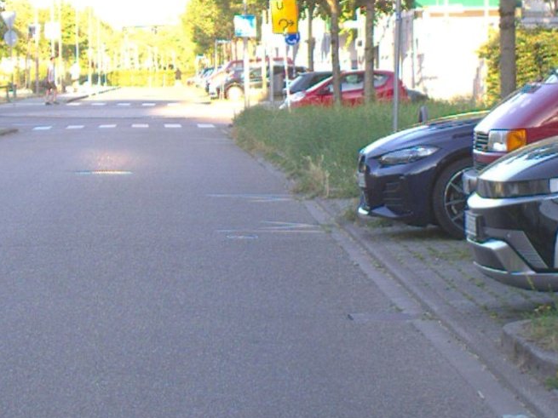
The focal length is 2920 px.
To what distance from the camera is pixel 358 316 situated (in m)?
17.4

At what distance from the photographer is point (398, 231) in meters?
24.8

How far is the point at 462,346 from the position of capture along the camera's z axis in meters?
15.6

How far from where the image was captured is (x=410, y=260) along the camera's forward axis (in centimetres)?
2177

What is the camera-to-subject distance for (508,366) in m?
14.6

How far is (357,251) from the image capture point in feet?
75.9

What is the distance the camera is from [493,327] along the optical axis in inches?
640
